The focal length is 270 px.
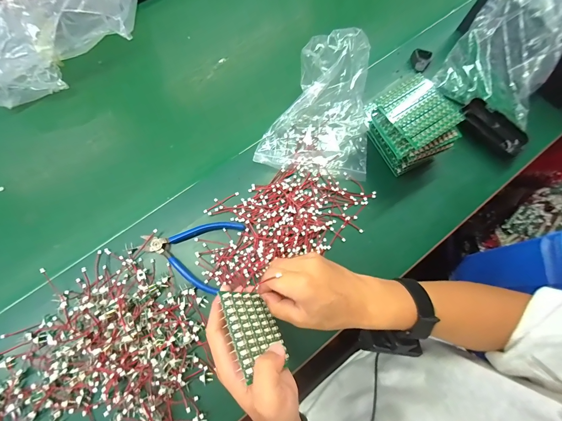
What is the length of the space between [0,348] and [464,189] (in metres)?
0.690

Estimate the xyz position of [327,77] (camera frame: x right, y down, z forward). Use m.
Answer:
(0.073, -0.207, 0.425)

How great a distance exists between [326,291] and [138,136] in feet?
1.354

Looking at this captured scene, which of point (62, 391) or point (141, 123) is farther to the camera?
point (141, 123)

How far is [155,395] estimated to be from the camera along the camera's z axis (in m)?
0.333

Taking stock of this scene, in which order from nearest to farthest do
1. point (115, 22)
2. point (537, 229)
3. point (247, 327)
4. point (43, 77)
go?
point (247, 327)
point (115, 22)
point (43, 77)
point (537, 229)

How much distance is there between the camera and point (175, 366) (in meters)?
0.337

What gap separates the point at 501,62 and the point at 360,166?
29.2cm

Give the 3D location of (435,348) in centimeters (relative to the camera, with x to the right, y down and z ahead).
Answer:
(20.4, 18.1, 36.0)

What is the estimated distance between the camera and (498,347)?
1.039 ft

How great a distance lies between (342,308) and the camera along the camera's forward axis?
0.267m

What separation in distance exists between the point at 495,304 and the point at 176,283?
1.329 feet

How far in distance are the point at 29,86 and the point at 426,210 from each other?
662 millimetres

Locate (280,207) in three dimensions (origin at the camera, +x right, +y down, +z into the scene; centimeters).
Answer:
(0.0, -0.4, 40.5)

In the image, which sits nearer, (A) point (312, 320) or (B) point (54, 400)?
(A) point (312, 320)

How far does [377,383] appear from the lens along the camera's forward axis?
0.407 m

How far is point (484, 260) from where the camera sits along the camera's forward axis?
641 millimetres

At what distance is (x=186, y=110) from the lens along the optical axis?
50.5 centimetres

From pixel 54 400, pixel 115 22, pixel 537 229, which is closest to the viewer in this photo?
pixel 54 400

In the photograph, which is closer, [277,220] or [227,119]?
[277,220]

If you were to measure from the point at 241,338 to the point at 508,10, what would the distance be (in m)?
0.606

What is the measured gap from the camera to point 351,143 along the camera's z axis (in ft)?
1.449

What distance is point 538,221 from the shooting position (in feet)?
2.257
